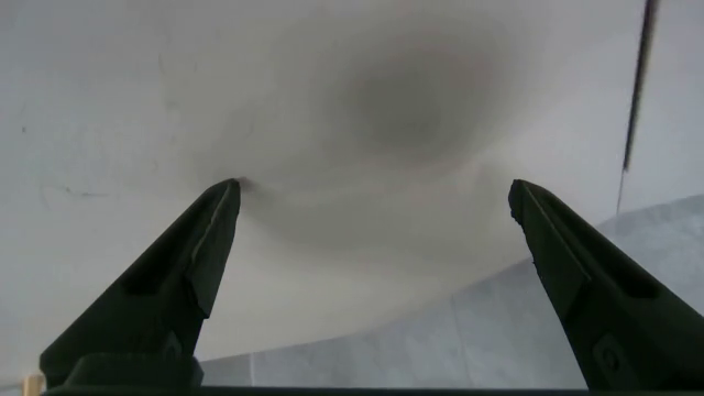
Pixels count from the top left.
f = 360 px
The vector from the surface at 263,142 to the surface at 527,375 has a length of sixty-one centimetres.
The surface at 697,281 and the surface at 692,266 are two centimetres apart.
The distance from the surface at 491,345 to the surface at 509,377 is five centimetres.
The surface at 263,142 is at a depth of fourteen centimetres.
From the lens, the surface at 692,266 is about forty-eight centimetres away.
Looking through the camera, the surface at 491,345 is about sixty-one centimetres away.
